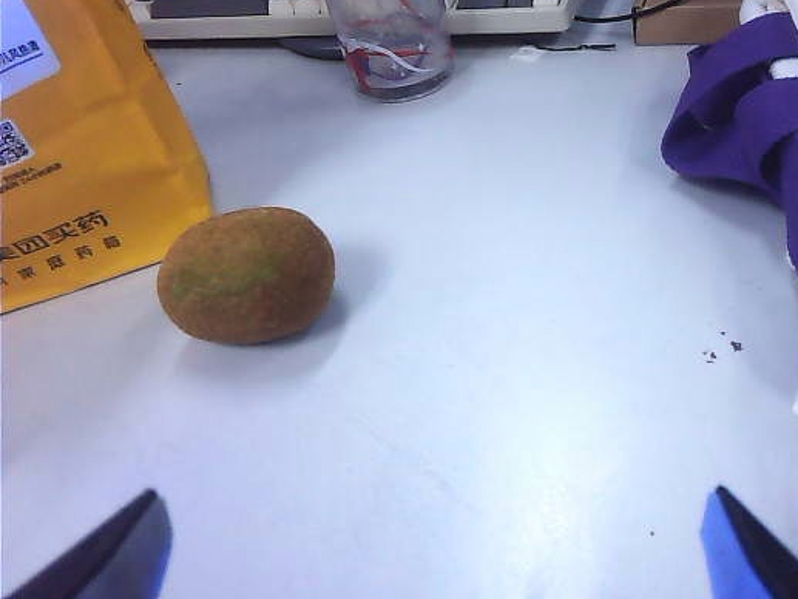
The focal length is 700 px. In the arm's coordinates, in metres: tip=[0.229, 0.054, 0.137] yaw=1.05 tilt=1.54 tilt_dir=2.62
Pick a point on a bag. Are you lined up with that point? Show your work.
Bag: pixel (104, 181)
Going straight down, the gripper lands: below the picture
Offset right in the picture ~ -0.192 m
Offset up in the picture ~ 0.226 m
Picture right, in the arm's axes = (cos(yaw), sin(yaw)) = (cos(1.05), sin(1.05)) = (0.498, 0.867)
Picture up, in the arm's axes = (-sin(yaw), cos(yaw)) = (-0.867, 0.498)
Move = offset right * picture right + offset up * picture up = -0.192 * (0.498, 0.867) + 0.226 * (-0.867, 0.498) = (-0.292, -0.054) m
Target = tip + move = (0.229, 0.054) + (-0.292, -0.054) = (-0.063, 0.000) m
Distance to move = sqrt((-0.292)**2 + (-0.054)**2) = 0.297 m
Lined up (within 0.02 m)? 0.297 >= 0.02, so no
